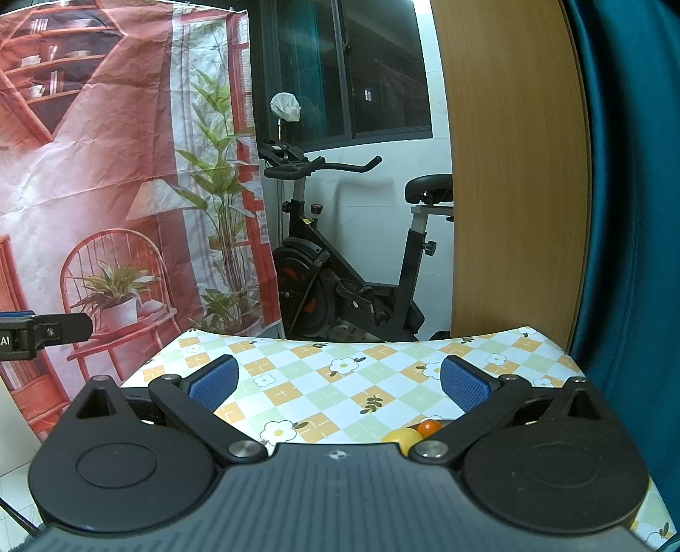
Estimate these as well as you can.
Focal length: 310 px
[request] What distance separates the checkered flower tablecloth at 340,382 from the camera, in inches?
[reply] Its depth is about 22 in.
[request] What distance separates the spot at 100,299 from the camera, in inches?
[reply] Its depth is about 33 in.
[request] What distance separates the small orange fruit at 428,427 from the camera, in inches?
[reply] Its depth is about 15 in.
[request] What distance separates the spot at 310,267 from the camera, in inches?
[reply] Its depth is about 55 in.
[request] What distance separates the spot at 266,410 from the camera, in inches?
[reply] Its depth is about 19 in.
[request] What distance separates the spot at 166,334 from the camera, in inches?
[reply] Its depth is about 41 in.
